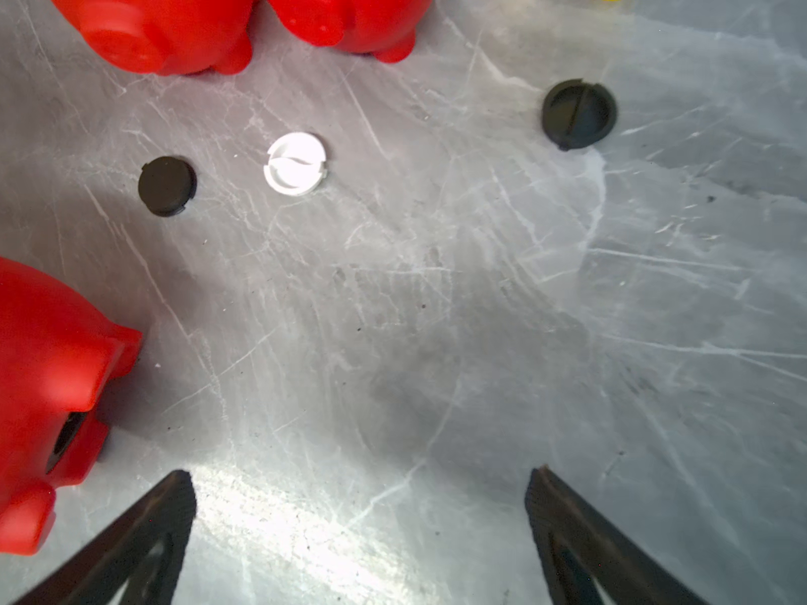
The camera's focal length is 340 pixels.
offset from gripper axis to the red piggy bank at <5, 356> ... 127 mm left and 16 mm up
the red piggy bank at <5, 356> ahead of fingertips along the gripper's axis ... 35 mm
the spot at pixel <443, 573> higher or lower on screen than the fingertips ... lower
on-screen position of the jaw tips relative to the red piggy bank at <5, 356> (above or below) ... below
